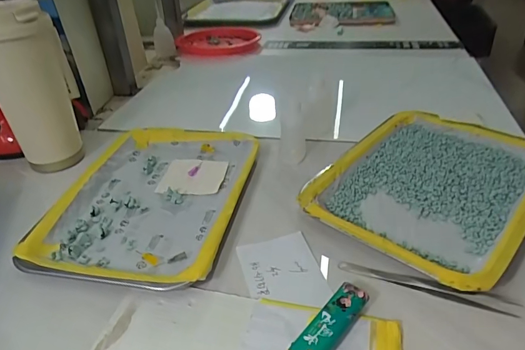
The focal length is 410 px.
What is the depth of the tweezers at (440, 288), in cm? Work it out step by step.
Edge pixels: (338, 264), (521, 309)
True size across the view ≈ 15.3 cm
Apparent size = √((521 − 338)² + (309 − 264)²) = 188 px
Distance from the camera = focal length × true size ÷ apparent size = 410 × 15.3 ÷ 188 = 33.4 cm
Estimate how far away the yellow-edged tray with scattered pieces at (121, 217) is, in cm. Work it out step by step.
Edge pixels: (14, 264), (257, 140)
True size across the view ≈ 29.8 cm
Apparent size = √((257 − 14)² + (264 − 140)²) = 273 px
Distance from the camera = focal length × true size ÷ apparent size = 410 × 29.8 ÷ 273 = 44.8 cm
